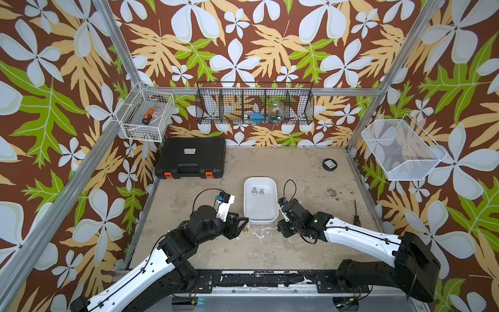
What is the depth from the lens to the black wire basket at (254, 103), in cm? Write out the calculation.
Edge pixels: (254, 124), (255, 82)
Real size ≈ 20.8 cm
Apparent size = sqrt((255 - 254)^2 + (124 - 82)^2) = 42 px
Focal length ≈ 190 px
Depth = focal length * real size / apparent size = 190 * 20.8 / 42 = 94.1 cm
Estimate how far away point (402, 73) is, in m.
0.849
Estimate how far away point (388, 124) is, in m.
0.926
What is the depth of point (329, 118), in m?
1.108
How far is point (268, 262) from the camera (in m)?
0.809
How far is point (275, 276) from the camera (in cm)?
77.9
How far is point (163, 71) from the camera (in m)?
0.897
